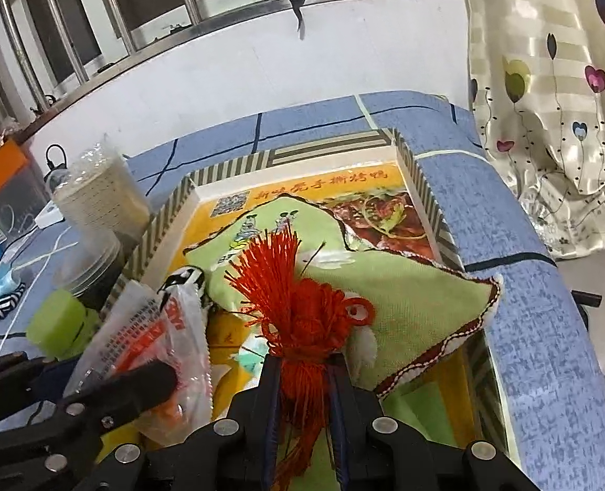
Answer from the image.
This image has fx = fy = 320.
Who is nearer to the camera, the spot at pixel column 315, row 121 or the red tassel near column 296, row 309? Answer in a sentence. Between the red tassel near column 296, row 309 and the spot at pixel column 315, row 121, the nearer to the camera turns out to be the red tassel near column 296, row 309.
What's the range from the camera to the spot at pixel column 145, row 110? Answer in a sentence. The spot at pixel column 145, row 110 is at a depth of 54.7 cm.
Please tell me the depth of the green cloth near column 413, row 309 as seen from the camera. Answer in a sentence. From the viewpoint of this photo, the green cloth near column 413, row 309 is 11.4 cm away.
What distance is the spot at pixel column 331, row 324 from the camera at? Answer in a sentence. Looking through the camera, the spot at pixel column 331, row 324 is about 11.4 cm away.
The red tassel near column 296, row 309 to the green cloth near column 413, row 309, how far? Answer in a sentence. The red tassel near column 296, row 309 and the green cloth near column 413, row 309 sit about 4.4 cm from each other.
Calculate the distance from the spot at pixel column 67, row 414 to the spot at pixel column 222, row 174. Answer in a sentence. In the real scene, the spot at pixel column 67, row 414 and the spot at pixel column 222, row 174 are separated by 29.2 cm, point to point.
Compute the depth of the spot at pixel column 543, row 344 in camera coordinates. Answer in a sentence. The spot at pixel column 543, row 344 appears at a camera distance of 13.0 cm.
the depth at the spot at pixel column 222, row 174? Answer in a sentence. From where the picture was taken, the spot at pixel column 222, row 174 is about 33.6 cm away.
